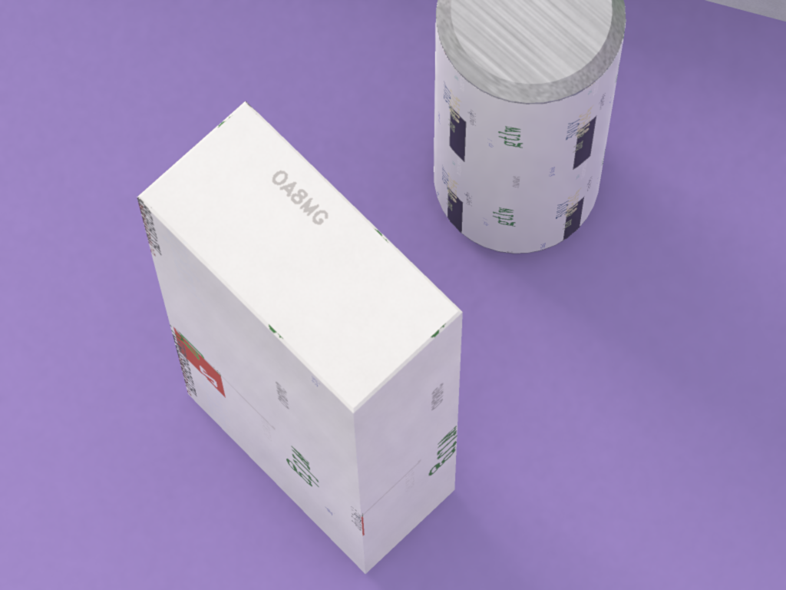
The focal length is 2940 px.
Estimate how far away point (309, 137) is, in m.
0.950
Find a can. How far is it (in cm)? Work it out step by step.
Pixel: (523, 115)
Edges: (435, 125), (608, 127)
Apparent span = sqrt((608 - 435)^2 + (127 - 125)^2) = 173 px
True span ≈ 5.2 cm
Depth = focal length * true span / apparent span = 2940 * 5.2 / 173 = 88.4 cm
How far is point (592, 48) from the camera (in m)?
0.814
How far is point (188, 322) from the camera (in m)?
0.828
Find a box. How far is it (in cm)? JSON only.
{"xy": [308, 335], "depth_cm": 74.2}
